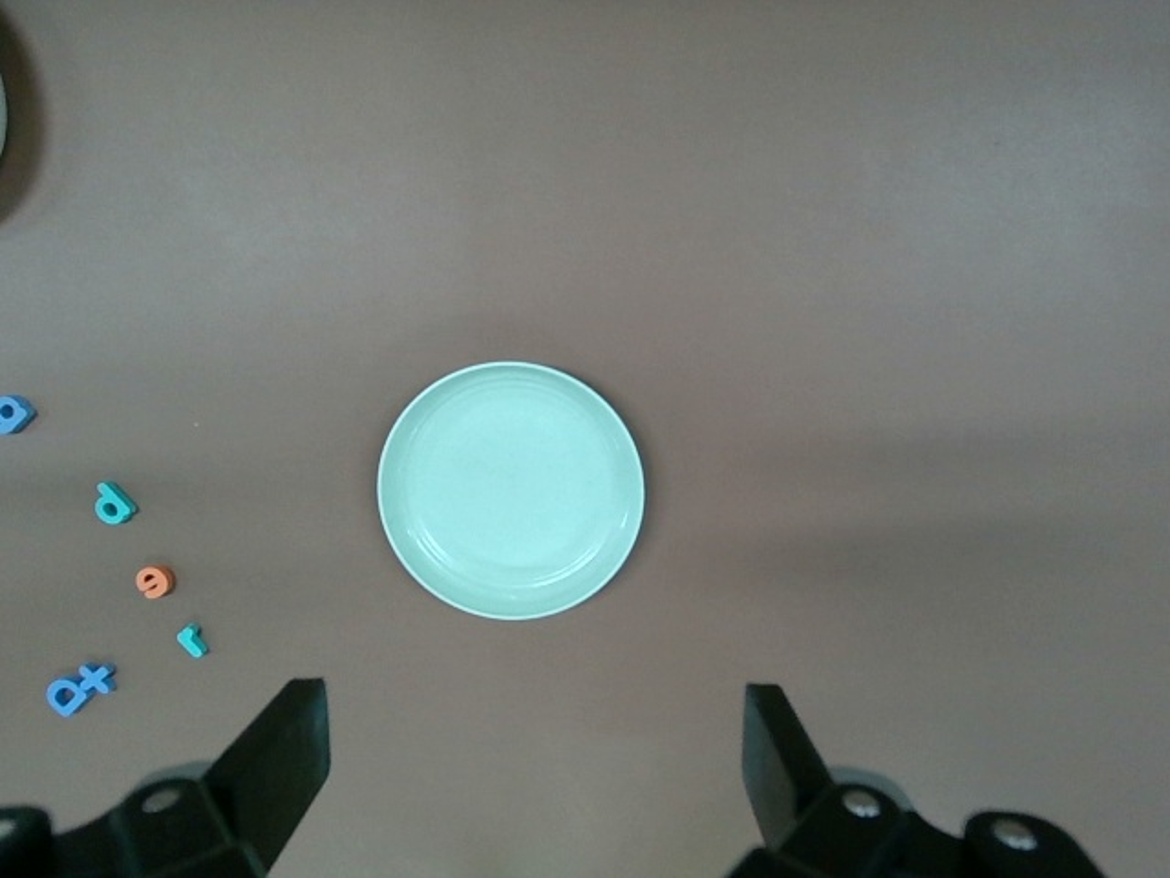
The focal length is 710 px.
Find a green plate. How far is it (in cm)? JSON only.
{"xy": [512, 492], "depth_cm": 54.6}
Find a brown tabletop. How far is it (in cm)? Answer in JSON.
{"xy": [878, 277], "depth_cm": 51.1}
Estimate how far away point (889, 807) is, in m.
0.103
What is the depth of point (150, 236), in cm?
52.2
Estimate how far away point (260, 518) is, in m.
0.562
